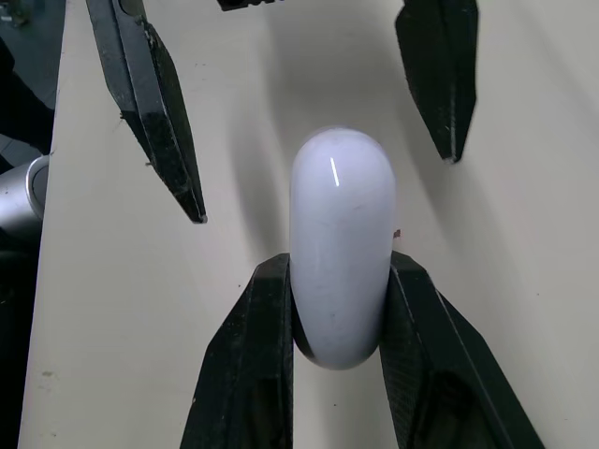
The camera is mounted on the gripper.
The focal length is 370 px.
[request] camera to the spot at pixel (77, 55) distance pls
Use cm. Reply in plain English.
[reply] Measured from the camera, the spot at pixel (77, 55) is 22.7 centimeters away.
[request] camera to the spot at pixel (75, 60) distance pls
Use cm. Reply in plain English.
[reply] Measured from the camera, the spot at pixel (75, 60) is 22.6 centimeters away.
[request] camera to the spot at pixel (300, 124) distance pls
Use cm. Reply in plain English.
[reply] Measured from the camera, the spot at pixel (300, 124) is 18.7 centimeters away.
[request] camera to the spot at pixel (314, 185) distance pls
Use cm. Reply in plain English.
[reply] Measured from the camera, the spot at pixel (314, 185) is 6.7 centimeters away.
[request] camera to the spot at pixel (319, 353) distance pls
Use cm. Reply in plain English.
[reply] Measured from the camera, the spot at pixel (319, 353) is 7.4 centimeters away.
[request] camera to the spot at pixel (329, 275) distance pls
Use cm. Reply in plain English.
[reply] Measured from the camera, the spot at pixel (329, 275) is 6.8 centimeters away.
